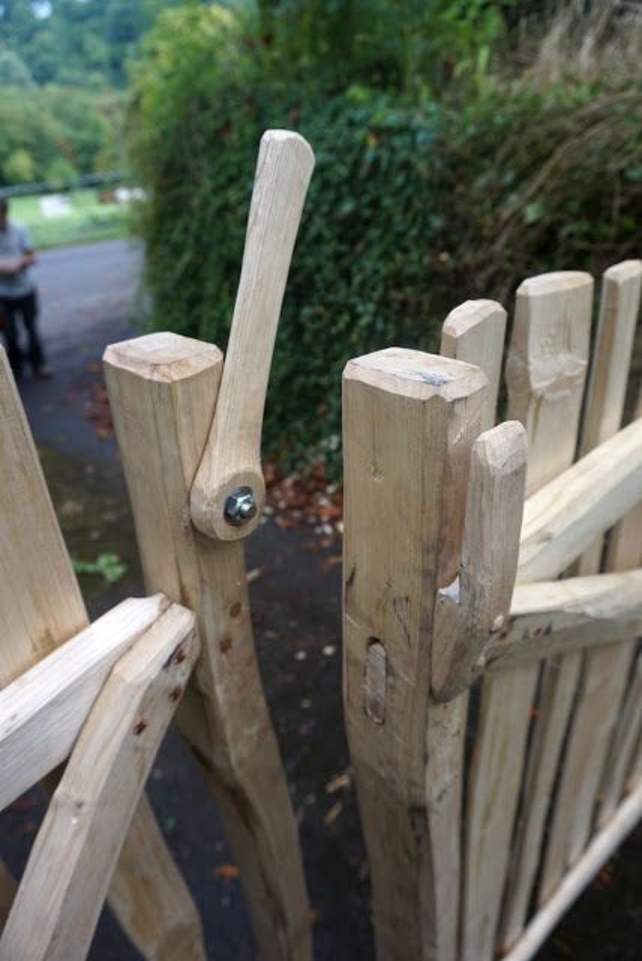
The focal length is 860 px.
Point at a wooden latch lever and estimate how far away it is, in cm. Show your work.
Position in the image: (251, 344)
Edge pixels: (218, 539), (287, 131)
Apparent span = sqrt((287 - 218)**2 + (539 - 131)**2) = 414 px
Real span ~ 30.1 cm
Distance from the camera = focal length * real span / apparent span = 860 * 30.1 / 414 = 62.5 cm
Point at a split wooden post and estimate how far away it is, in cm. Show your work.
Position in the image: (510, 692)
Edge pixels: (474, 957), (570, 272)
Apparent span = sqrt((570 - 474)**2 + (957 - 272)**2) = 692 px
Real span ~ 65.2 cm
Distance from the camera = focal length * real span / apparent span = 860 * 65.2 / 692 = 81.0 cm
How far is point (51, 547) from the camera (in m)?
0.615
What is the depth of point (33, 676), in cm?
60.9
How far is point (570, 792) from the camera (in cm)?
113.6
